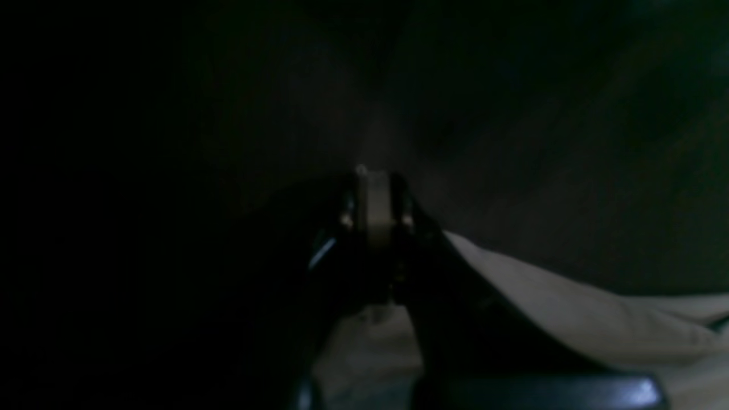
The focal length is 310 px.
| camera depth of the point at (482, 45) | 135 millimeters. |
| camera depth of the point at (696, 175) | 166 millimeters. |
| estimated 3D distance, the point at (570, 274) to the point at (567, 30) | 116 millimeters. |
